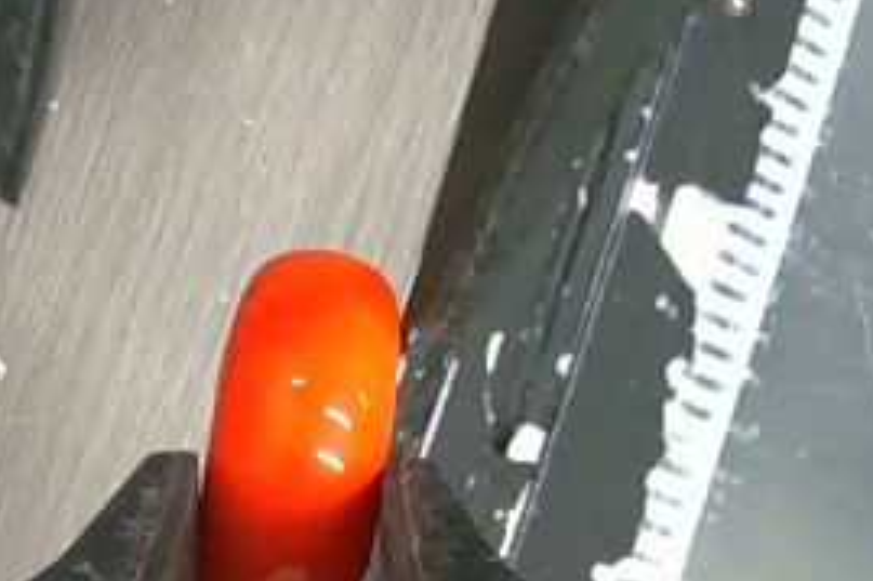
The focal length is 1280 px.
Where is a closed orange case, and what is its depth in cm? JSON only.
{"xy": [296, 446], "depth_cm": 13.4}
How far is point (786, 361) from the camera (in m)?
0.459
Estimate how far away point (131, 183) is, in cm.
38.6
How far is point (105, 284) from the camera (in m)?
0.384
